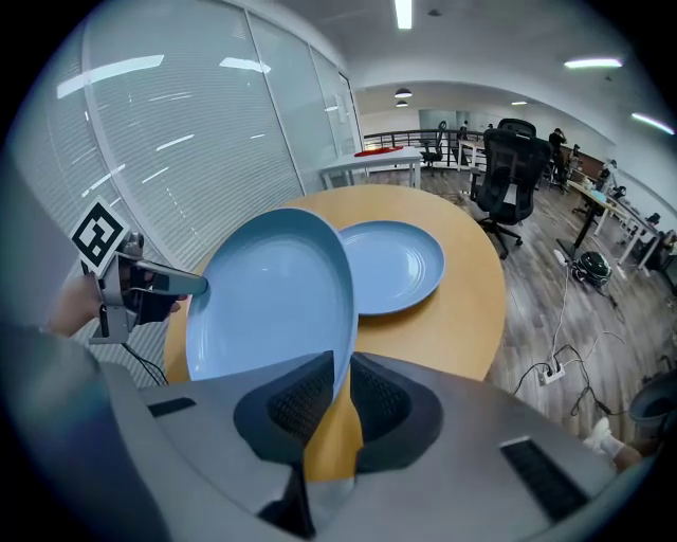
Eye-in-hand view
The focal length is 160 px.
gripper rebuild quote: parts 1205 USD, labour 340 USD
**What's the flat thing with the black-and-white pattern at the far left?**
A square fiducial marker tag

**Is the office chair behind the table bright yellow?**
No, the office chair is black.

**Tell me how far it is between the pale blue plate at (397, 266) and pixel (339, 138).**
100.6 inches

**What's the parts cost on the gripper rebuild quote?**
The parts cost is 1205 USD.

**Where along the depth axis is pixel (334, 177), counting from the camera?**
77.1 inches

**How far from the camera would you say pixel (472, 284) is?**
9.0 inches

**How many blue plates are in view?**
There are two blue plates.

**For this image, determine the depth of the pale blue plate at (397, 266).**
11.5 inches

